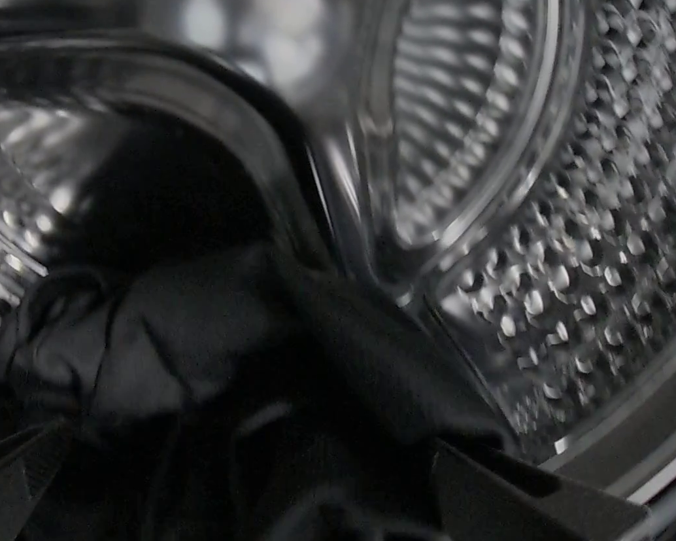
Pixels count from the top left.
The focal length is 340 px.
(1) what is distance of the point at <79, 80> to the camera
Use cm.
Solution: About 12.6 centimetres.
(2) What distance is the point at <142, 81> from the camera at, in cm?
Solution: About 13.7 centimetres.
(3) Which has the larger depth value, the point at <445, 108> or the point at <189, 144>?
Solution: The point at <445, 108>.
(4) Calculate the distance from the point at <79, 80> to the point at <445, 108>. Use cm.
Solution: About 23.4 centimetres.
